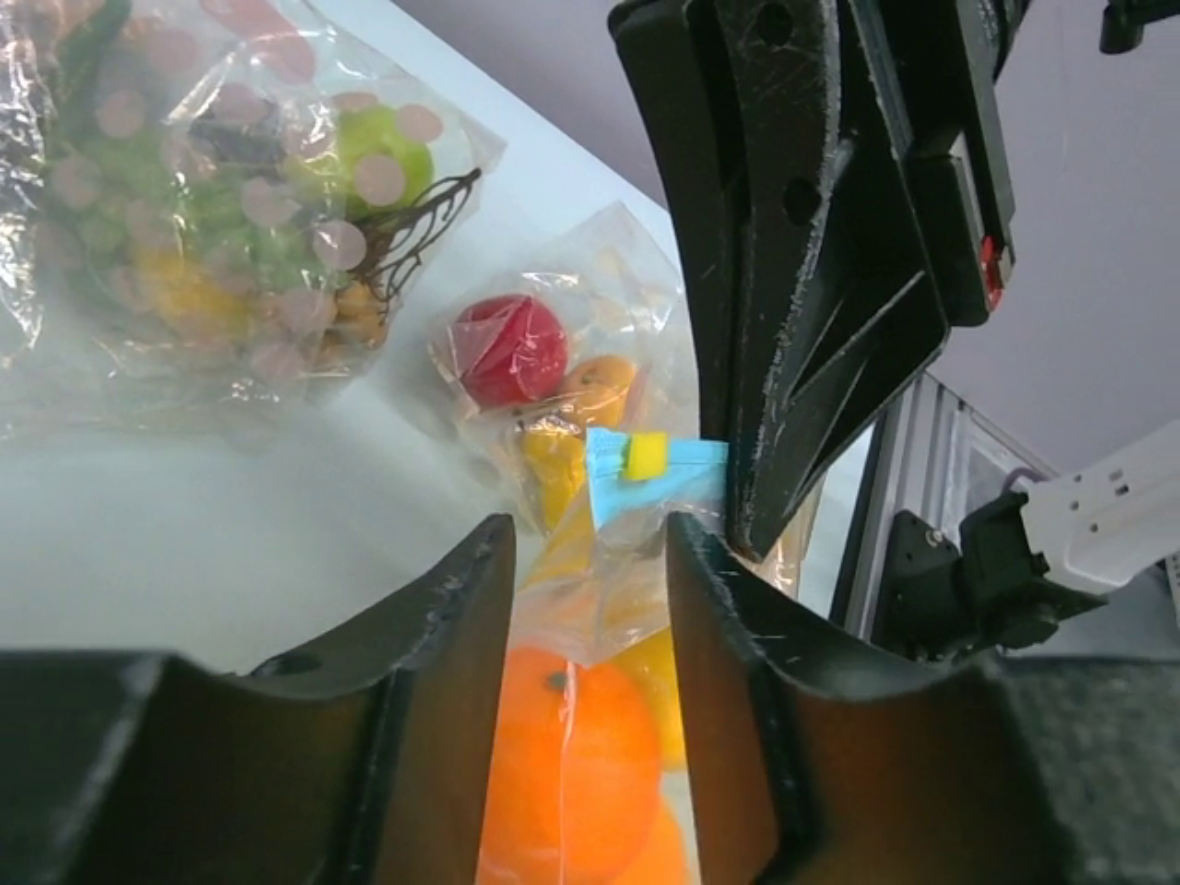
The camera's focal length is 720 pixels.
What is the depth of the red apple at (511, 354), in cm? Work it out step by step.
Physical size ≈ 6.8 cm
Edges: (500, 298), (521, 403)
Apparent size = √((521 − 500)² + (403 − 298)²) = 107 px
Depth = focal length × physical size / apparent size = 720 × 6.8 / 107 = 45.8 cm
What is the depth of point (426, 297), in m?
0.526
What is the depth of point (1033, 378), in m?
0.732
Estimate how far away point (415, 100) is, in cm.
39.5
